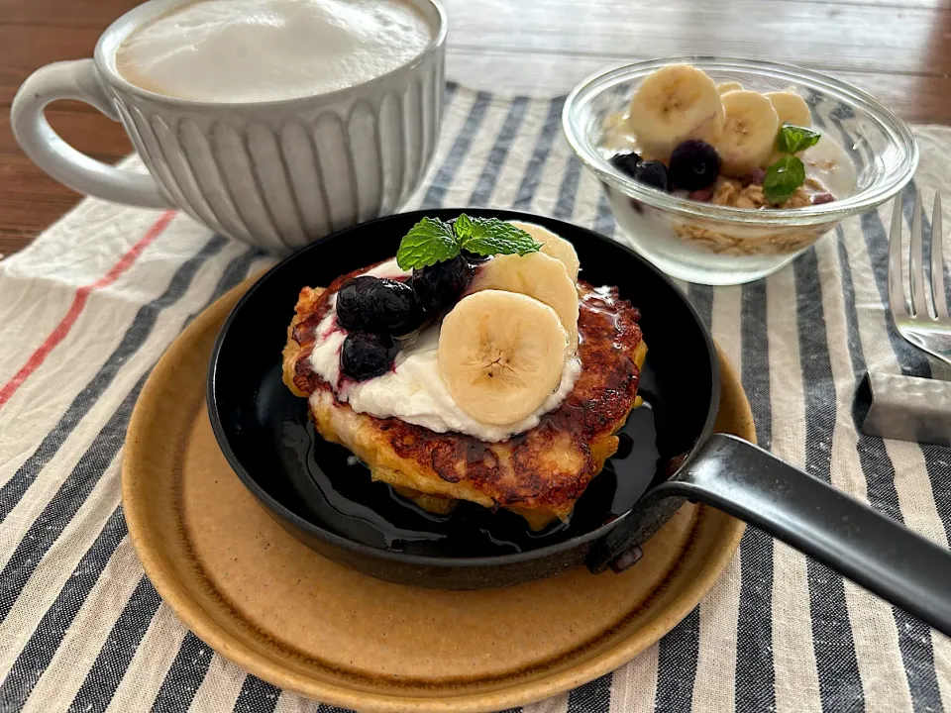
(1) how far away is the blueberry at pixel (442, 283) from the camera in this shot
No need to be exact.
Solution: approximately 238 millimeters
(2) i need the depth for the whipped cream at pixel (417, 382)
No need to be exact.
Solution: approximately 233 millimeters
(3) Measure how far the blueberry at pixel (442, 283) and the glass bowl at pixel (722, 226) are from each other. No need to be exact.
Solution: approximately 102 millimeters
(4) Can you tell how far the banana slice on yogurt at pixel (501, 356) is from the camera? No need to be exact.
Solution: approximately 226 millimeters
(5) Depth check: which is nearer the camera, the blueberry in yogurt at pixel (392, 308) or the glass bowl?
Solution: the blueberry in yogurt
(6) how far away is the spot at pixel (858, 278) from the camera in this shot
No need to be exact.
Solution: approximately 327 millimeters
